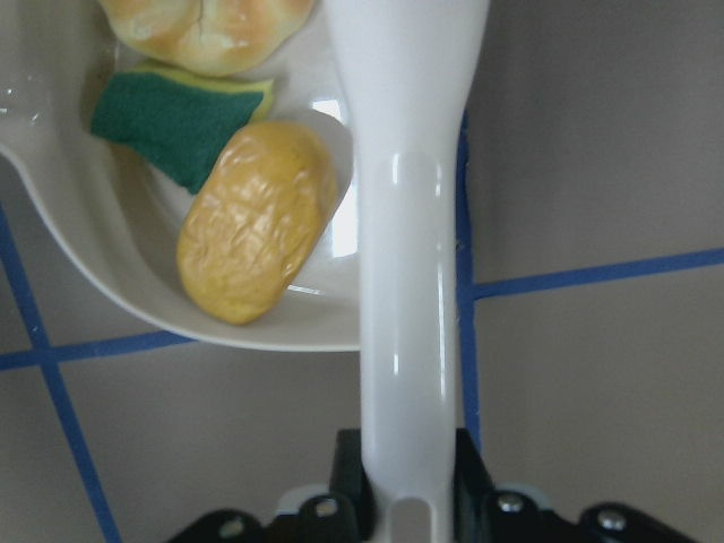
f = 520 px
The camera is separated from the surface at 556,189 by 28.2 centimetres.
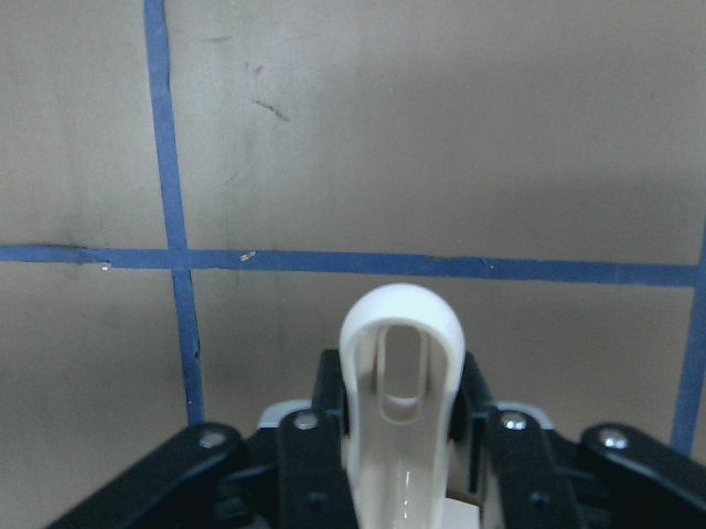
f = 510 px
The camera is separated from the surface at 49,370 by 27.1 centimetres.
